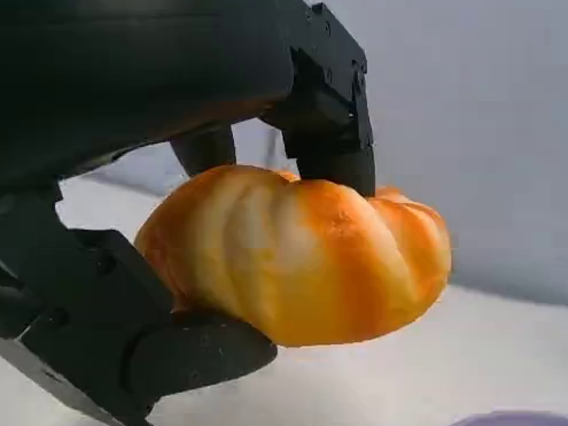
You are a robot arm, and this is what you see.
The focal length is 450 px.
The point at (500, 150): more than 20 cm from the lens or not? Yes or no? Yes
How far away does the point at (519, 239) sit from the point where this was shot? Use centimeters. 40 cm
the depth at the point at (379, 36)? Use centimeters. 38 cm
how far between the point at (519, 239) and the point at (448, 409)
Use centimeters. 20 cm
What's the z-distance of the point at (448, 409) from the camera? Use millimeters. 269 mm
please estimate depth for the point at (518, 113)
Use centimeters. 37 cm
